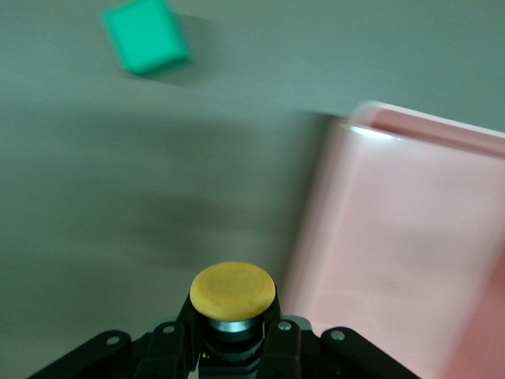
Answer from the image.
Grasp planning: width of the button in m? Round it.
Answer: 0.04 metres
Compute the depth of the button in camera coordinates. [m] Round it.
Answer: 0.13 metres
